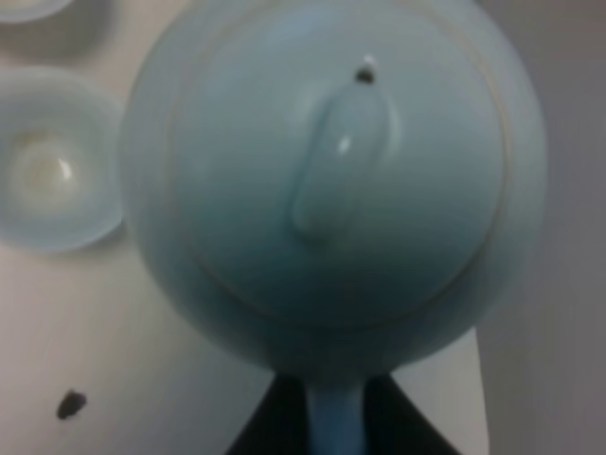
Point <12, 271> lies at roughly 9 in from the camera.
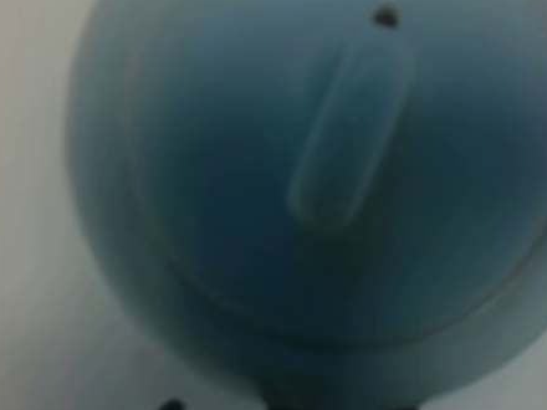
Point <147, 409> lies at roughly 10 in from the camera.
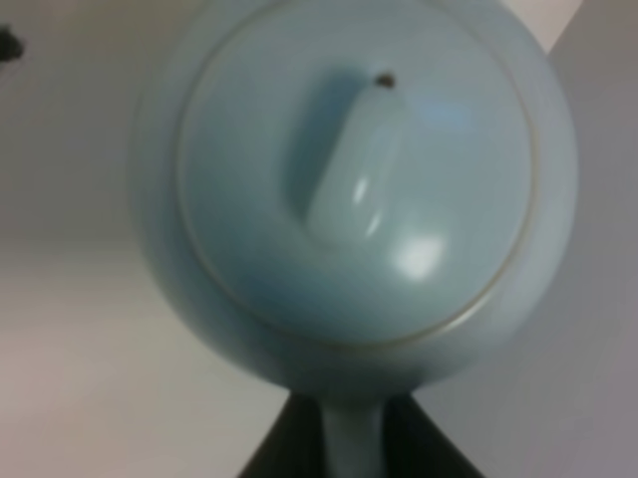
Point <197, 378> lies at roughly 11 in from the camera.
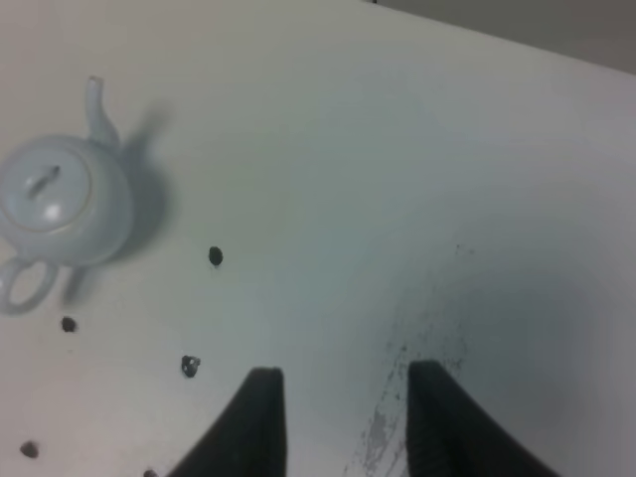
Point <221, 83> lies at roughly 16 in from the camera.
